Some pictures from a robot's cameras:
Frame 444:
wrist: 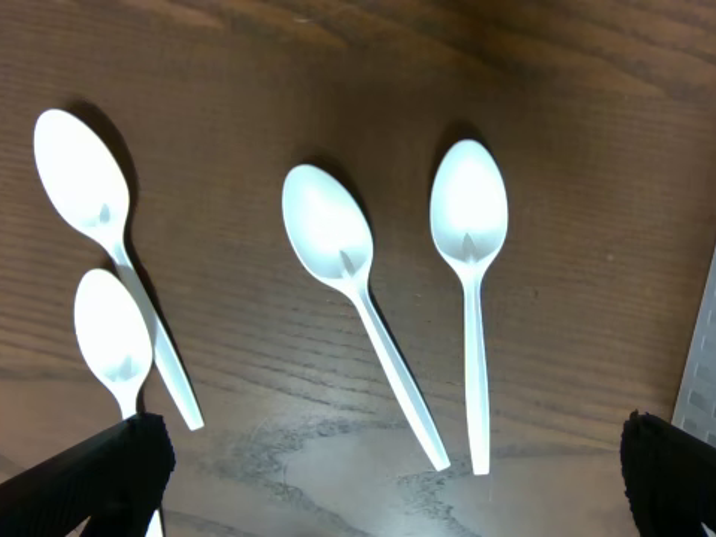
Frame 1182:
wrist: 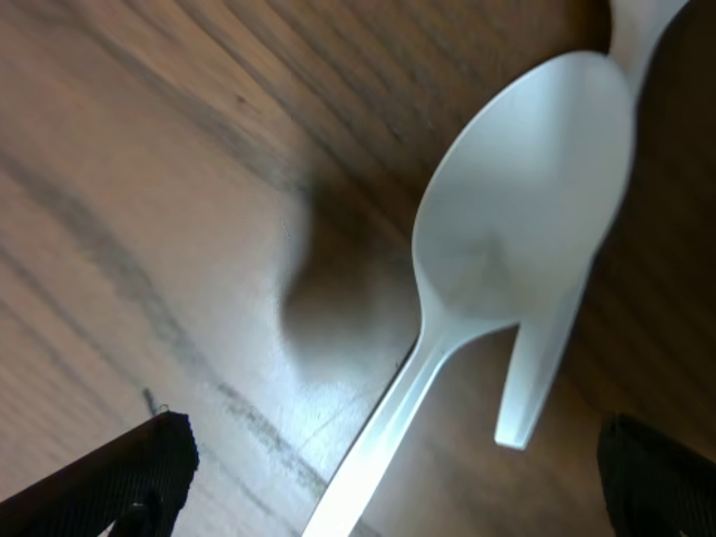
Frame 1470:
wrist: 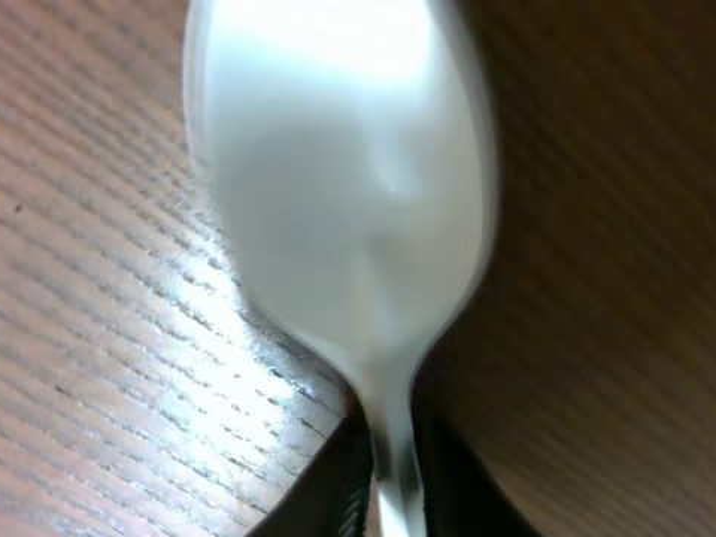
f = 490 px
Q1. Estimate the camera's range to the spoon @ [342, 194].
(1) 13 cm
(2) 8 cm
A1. 2

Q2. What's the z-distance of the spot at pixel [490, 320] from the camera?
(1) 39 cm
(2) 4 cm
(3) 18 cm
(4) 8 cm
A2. 4

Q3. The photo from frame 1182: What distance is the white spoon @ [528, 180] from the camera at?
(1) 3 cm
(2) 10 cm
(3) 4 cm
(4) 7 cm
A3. 2

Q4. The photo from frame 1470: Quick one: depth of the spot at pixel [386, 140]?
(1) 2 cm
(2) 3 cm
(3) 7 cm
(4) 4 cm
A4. 3

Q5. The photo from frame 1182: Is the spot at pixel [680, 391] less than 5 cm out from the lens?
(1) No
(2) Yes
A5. 1

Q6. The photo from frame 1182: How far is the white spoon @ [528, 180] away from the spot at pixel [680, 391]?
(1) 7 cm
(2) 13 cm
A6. 1

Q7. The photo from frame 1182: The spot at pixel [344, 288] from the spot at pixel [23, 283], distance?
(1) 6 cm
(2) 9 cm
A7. 2

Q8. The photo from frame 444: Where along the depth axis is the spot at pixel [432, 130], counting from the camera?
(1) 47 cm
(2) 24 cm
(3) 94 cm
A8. 2

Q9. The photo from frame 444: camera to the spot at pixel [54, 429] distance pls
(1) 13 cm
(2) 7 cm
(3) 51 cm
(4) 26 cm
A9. 4

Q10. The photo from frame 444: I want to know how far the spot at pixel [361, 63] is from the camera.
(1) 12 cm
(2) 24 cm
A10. 2

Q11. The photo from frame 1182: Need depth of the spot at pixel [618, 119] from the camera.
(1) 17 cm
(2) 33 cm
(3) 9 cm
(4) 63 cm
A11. 3

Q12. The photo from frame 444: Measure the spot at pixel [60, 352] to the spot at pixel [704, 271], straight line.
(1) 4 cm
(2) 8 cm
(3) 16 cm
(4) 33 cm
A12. 4

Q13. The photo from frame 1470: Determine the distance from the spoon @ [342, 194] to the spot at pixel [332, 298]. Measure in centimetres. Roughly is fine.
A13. 2 cm

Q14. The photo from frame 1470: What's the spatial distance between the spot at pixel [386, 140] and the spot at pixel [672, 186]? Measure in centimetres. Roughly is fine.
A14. 5 cm

